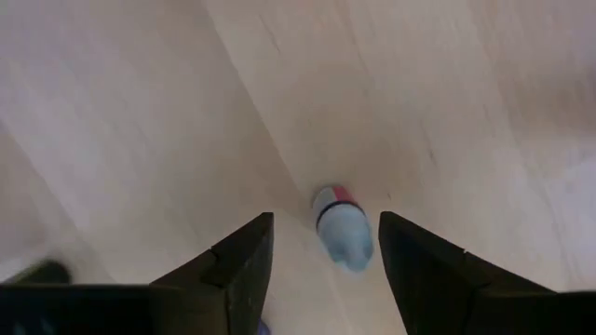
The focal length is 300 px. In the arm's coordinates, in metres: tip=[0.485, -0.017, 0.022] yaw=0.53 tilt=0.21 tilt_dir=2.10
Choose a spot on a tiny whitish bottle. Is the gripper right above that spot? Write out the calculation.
Tiny whitish bottle: pixel (342, 228)
Where the gripper would land: (328, 222)
Offset right in the image: about 0.004 m
Offset up in the image: about 0.001 m
Image right, in the arm's axes = (cos(yaw), sin(yaw)) = (cos(0.53), sin(0.53)) = (0.863, 0.506)
Image up, in the arm's axes = (-sin(yaw), cos(yaw)) = (-0.506, 0.863)
Move = offset right * image right + offset up * image up = 0.004 * (0.863, 0.506) + 0.001 * (-0.506, 0.863) = (0.003, 0.003) m
Target = tip + move = (0.485, -0.017) + (0.003, 0.003) = (0.488, -0.014) m
Length of the move = sqrt(0.003^2 + 0.003^2) = 0.004 m
Lined up (within 0.02 m)? 0.004 < 0.02, so yes
